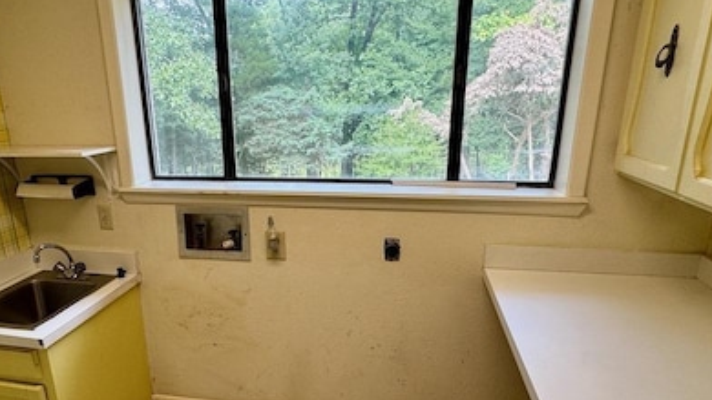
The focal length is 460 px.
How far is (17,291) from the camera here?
1.81 m

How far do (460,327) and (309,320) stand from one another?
619 millimetres

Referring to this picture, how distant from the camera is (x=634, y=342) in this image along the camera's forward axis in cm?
130

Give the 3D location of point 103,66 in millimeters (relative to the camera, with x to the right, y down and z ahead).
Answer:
(-1019, -529, 1805)

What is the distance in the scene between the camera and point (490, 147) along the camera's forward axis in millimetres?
1886

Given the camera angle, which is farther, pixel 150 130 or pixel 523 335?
pixel 150 130

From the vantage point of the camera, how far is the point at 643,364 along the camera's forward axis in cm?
119

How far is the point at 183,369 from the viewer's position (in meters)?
2.07

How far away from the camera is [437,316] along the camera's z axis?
74.0 inches

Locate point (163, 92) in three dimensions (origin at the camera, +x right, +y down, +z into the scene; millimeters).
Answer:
(-843, -461, 1974)

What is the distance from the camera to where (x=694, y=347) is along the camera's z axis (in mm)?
1280

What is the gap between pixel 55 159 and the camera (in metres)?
1.91

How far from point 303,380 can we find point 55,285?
3.90ft

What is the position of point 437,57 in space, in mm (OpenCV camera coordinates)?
(288, -521, 1831)

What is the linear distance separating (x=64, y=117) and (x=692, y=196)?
217 centimetres

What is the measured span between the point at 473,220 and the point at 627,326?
1.93 feet

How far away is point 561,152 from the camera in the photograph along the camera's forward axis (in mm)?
1816

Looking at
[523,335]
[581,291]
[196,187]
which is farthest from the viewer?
[196,187]

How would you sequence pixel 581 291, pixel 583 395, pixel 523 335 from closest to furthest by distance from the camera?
pixel 583 395
pixel 523 335
pixel 581 291

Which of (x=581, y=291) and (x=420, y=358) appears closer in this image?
(x=581, y=291)

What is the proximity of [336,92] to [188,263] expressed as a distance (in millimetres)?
958

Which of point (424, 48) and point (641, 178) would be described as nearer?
point (641, 178)

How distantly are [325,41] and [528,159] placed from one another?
903mm
